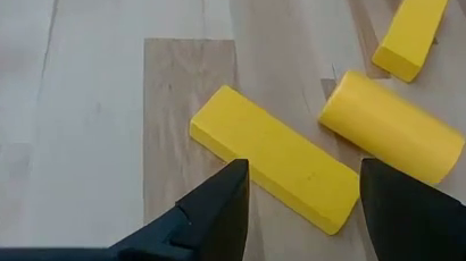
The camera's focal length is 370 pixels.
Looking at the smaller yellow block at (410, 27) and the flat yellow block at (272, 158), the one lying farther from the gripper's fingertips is the smaller yellow block.
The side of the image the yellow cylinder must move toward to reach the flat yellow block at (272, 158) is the left.
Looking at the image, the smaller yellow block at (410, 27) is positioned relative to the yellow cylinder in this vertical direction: up.
